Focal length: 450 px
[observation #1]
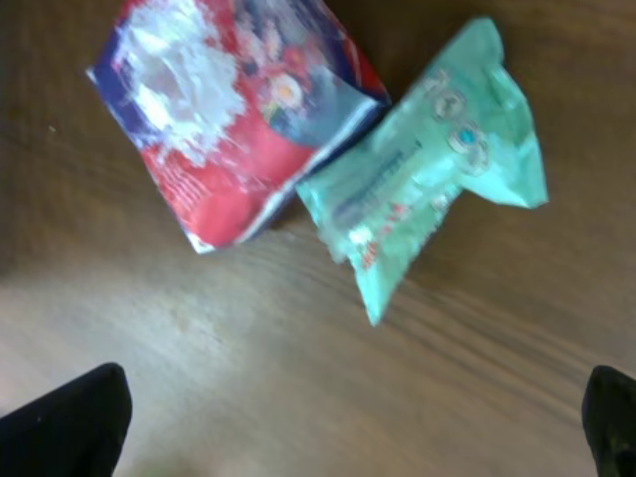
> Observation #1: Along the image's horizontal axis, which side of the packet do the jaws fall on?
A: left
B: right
A
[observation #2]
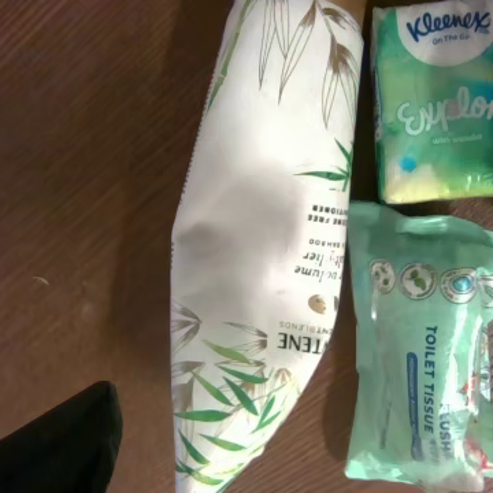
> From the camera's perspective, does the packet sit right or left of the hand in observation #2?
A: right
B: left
A
